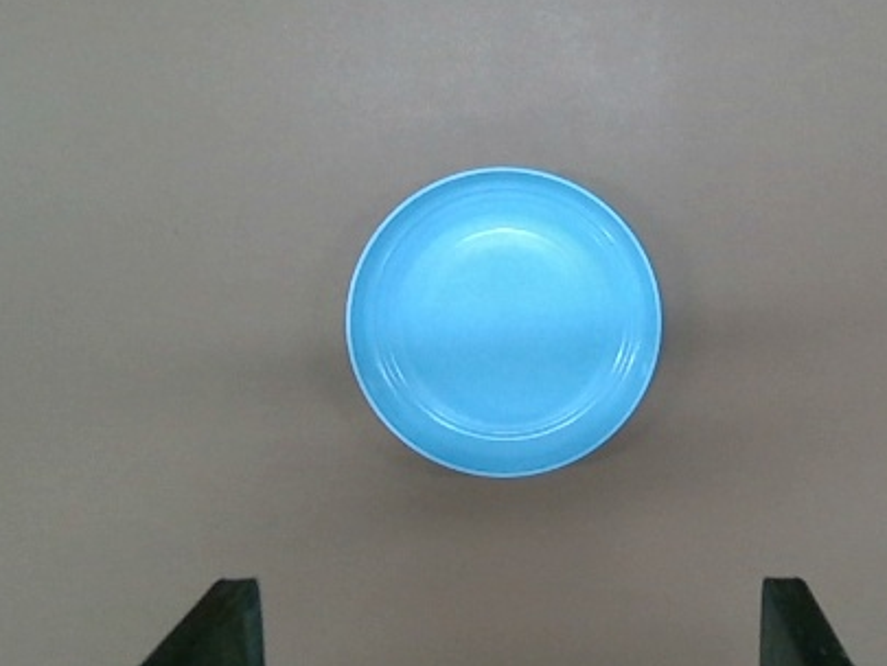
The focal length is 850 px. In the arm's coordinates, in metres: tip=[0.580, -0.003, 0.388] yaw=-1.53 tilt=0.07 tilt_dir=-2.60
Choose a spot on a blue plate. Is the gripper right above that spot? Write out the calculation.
Blue plate: pixel (504, 312)
Where the gripper would land: (531, 284)
Offset right in the picture ≈ -0.019 m
Offset up in the picture ≈ -0.018 m
Picture right, in the arm's axes = (cos(yaw), sin(yaw)) = (cos(-1.53), sin(-1.53)) = (0.041, -0.999)
Picture up, in the arm's axes = (-sin(yaw), cos(yaw)) = (0.999, 0.041)
Move = offset right * picture right + offset up * picture up = -0.019 * (0.041, -0.999) + (-0.018) * (0.999, 0.041) = (-0.019, 0.018) m
New position = tip + move = (0.580, -0.003) + (-0.019, 0.018) = (0.561, 0.015) m
Distance to move = sqrt((-0.019)^2 + 0.018^2) = 0.026 m
Lined up (within 0.02 m)? 0.026 >= 0.02, so no
